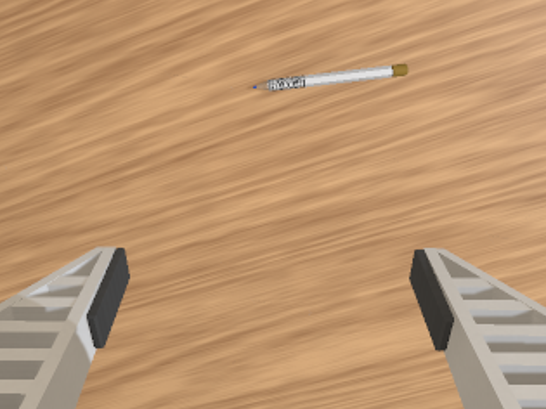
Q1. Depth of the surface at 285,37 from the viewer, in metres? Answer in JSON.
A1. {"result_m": 0.327}

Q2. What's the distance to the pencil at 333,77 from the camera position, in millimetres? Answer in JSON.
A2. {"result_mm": 327}

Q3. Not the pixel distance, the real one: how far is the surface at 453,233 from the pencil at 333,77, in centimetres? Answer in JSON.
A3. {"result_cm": 14.4}

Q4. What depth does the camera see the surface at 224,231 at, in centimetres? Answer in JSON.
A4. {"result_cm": 37.0}

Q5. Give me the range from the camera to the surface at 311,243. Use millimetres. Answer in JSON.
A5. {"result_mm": 370}

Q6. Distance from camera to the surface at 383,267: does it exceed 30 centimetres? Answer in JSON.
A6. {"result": true}

